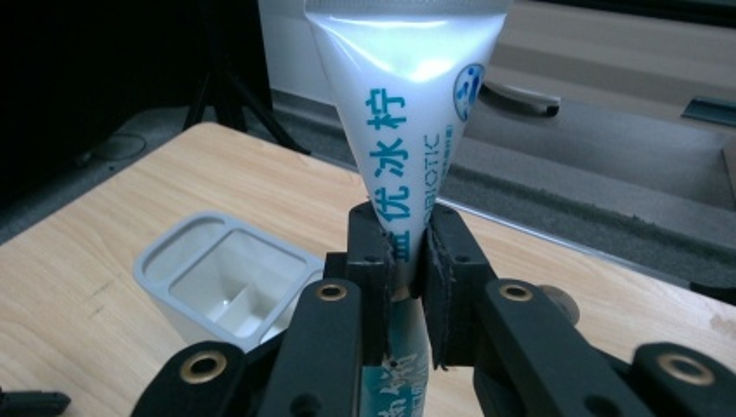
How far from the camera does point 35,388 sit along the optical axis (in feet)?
1.013

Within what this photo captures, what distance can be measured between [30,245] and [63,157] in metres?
1.241

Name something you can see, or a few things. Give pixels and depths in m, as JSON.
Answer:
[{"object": "toothpaste tube", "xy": [403, 105], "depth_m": 0.072}]

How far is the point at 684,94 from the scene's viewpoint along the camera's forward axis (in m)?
1.075

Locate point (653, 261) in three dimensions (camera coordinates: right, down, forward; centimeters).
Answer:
(89.0, 16.6, 116.3)

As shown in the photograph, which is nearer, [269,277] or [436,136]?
[436,136]

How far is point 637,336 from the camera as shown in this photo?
13.53 inches

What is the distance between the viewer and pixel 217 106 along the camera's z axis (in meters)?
1.531

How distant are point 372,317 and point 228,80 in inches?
62.06

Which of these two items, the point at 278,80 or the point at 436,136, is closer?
the point at 436,136

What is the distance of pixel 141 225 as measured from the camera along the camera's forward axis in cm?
44.1

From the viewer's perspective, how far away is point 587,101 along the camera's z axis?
3.936ft

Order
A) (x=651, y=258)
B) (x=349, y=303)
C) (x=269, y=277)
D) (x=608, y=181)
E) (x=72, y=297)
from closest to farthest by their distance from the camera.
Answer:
(x=349, y=303) < (x=269, y=277) < (x=72, y=297) < (x=651, y=258) < (x=608, y=181)

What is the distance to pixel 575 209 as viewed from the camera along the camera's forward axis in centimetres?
132.1

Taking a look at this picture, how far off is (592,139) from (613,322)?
5.001ft

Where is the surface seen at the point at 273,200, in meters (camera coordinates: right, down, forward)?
(-0.117, -0.009, 0.472)

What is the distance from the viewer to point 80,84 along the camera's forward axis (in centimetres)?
132.9

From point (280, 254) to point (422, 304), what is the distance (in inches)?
7.74
